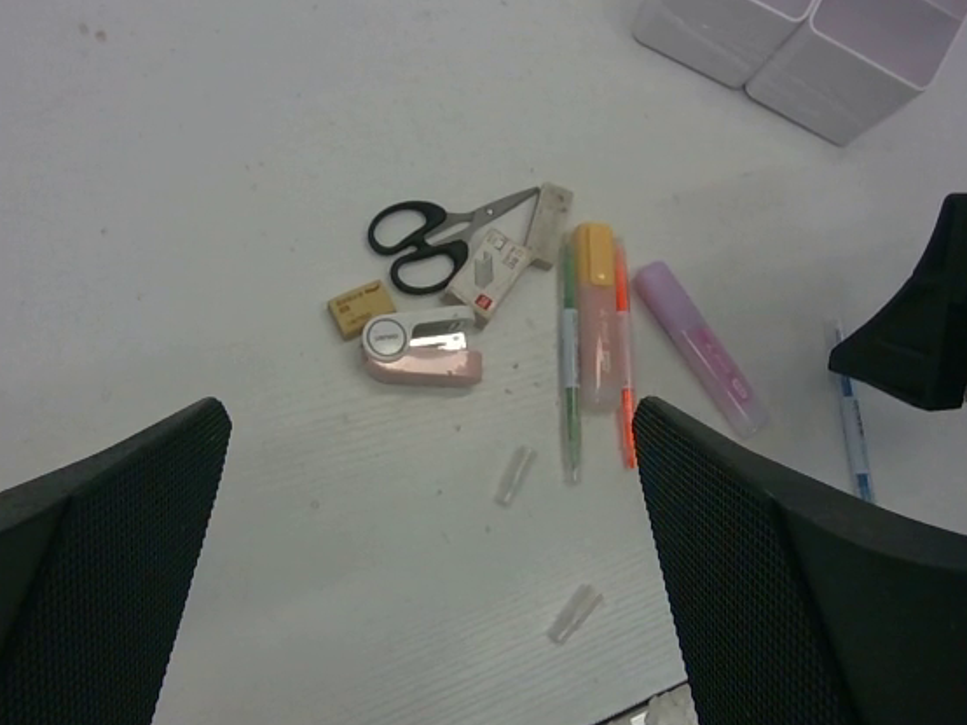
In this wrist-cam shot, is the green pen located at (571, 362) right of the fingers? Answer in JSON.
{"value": true}

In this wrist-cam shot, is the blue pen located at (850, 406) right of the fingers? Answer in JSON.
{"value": true}

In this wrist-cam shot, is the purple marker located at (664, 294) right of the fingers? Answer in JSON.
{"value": true}

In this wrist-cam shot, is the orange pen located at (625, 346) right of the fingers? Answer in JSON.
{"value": true}

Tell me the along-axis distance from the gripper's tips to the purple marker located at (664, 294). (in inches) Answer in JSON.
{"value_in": 8.3}

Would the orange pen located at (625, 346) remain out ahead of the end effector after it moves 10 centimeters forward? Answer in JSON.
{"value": true}

